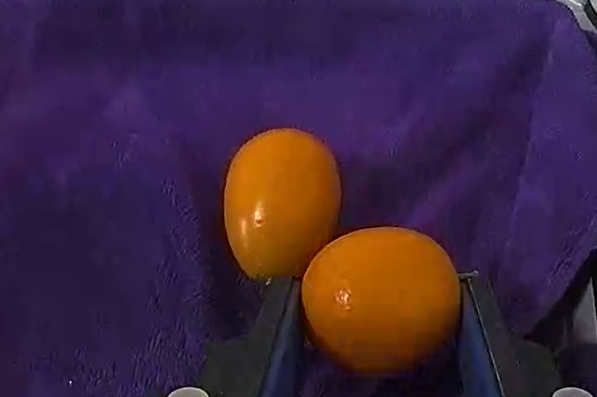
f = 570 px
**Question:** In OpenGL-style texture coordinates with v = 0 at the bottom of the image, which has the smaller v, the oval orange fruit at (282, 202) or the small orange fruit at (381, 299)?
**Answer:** the small orange fruit

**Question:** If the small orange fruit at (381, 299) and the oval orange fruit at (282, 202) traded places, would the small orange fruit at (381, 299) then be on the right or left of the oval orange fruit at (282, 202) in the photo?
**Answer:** left

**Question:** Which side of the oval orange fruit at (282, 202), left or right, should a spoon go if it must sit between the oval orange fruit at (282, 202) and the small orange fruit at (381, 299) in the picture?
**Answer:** right

